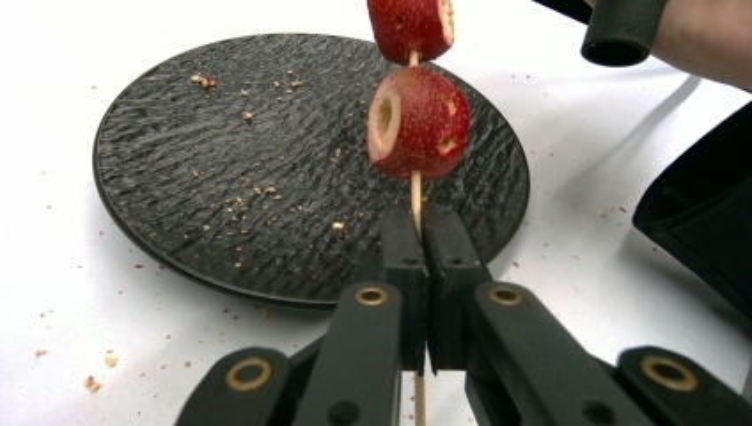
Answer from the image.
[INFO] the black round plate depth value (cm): 17
